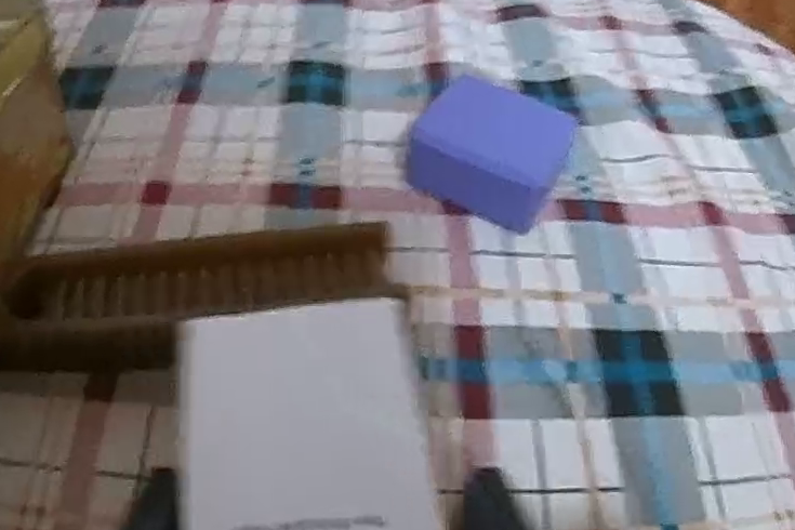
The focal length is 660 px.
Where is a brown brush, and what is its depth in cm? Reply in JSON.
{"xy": [191, 294], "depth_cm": 13.9}
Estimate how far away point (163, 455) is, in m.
0.13
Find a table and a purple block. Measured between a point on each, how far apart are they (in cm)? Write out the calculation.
Table: pixel (721, 338), depth: about 14.9 cm
Purple block: pixel (491, 159), depth: about 16.1 cm
Difference in the image plane: about 7.5 cm
Depth difference = 16.1 - 14.9 = 1.2 cm
Total distance = sqrt(difference in the image plane^2 + depth difference^2) = sqrt(7.5^2 + 1.2^2) = 7.6 cm
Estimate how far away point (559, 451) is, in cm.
13.2
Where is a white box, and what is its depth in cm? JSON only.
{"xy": [316, 521], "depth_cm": 9.7}
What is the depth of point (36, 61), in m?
0.15
